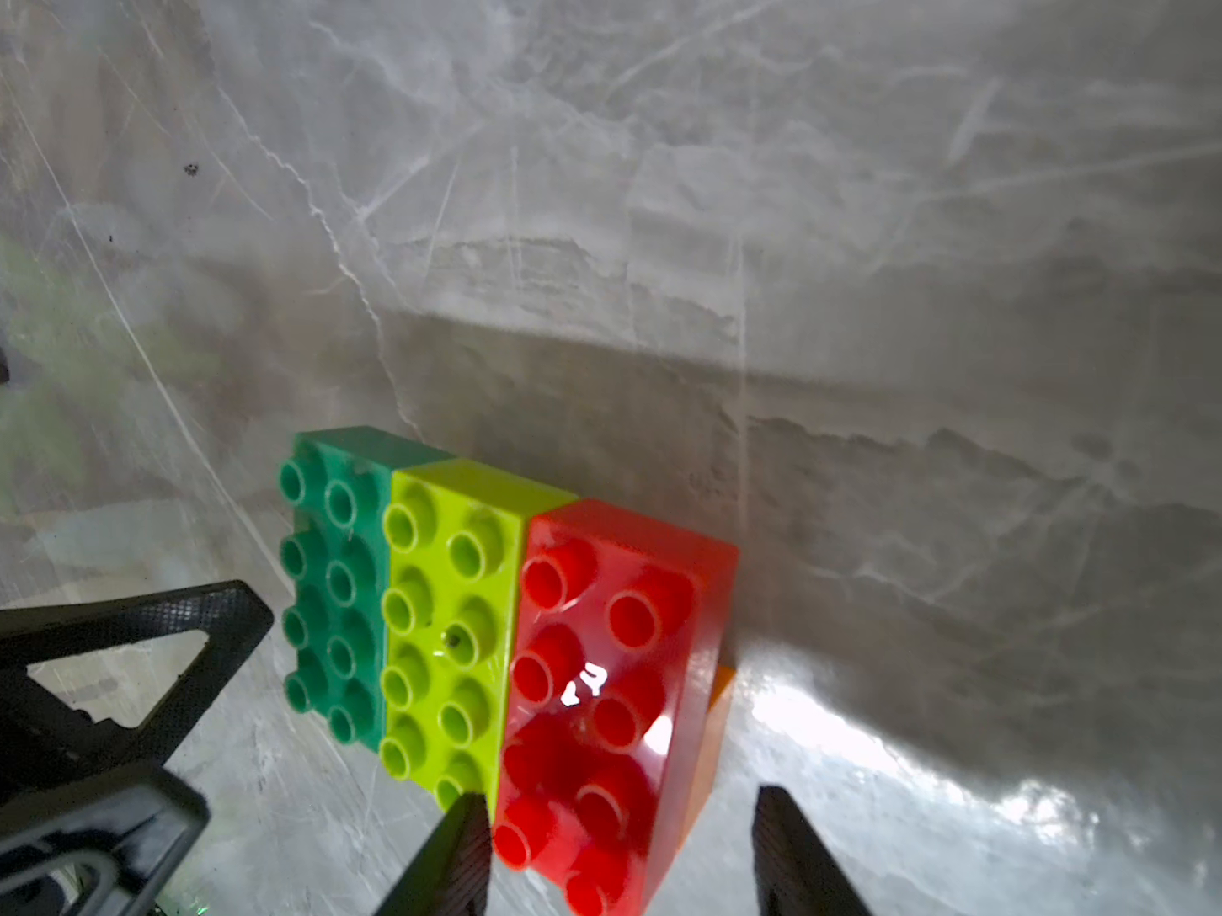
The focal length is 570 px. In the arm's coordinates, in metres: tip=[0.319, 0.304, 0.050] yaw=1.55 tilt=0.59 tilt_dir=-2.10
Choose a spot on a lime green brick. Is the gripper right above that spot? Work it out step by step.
Lime green brick: at (461, 510)
Spot straight below the gripper: (608, 826)
Offset right in the picture ≈ -0.031 m
Offset up in the picture ≈ 0.047 m
Picture right, in the arm's axes = (cos(yaw), sin(yaw)) = (cos(1.55), sin(1.55)) = (0.021, 1.000)
Picture up, in the arm's axes = (-sin(yaw), cos(yaw)) = (-1.000, 0.021)
Move = offset right * picture right + offset up * picture up = -0.031 * (0.021, 1.000) + 0.047 * (-1.000, 0.021) = (-0.048, -0.030) m
Target = tip + move = (0.319, 0.304) + (-0.048, -0.030) = (0.271, 0.274) m
Distance to move = sqrt((-0.048)^2 + (-0.030)^2) = 0.057 m
Lined up (within 0.02 m)? 0.057 >= 0.02, so no
